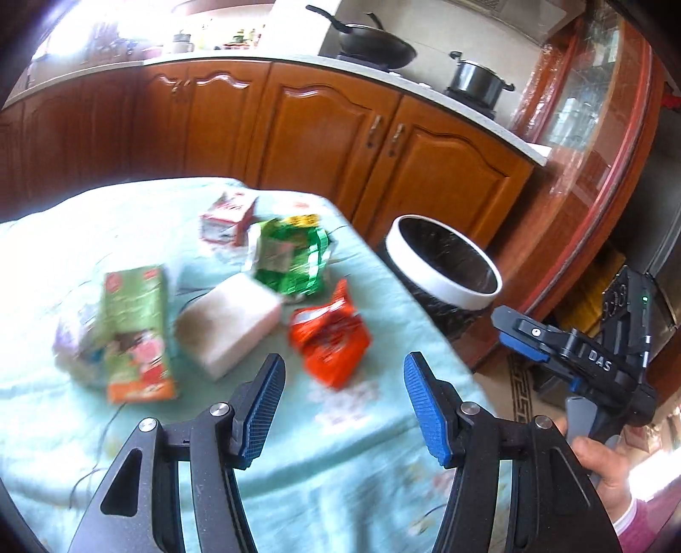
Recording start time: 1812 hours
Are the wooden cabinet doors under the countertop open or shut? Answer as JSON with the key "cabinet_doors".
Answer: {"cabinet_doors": "shut"}
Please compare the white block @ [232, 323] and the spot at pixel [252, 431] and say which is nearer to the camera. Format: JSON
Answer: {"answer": "spot at pixel [252, 431]"}
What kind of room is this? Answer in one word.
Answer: kitchen
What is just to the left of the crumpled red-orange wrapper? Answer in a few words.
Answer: a white block
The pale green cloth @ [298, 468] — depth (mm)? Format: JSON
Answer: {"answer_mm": 162}
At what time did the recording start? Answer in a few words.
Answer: 1812 hours
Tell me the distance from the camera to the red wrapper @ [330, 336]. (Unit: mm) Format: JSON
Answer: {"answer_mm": 225}
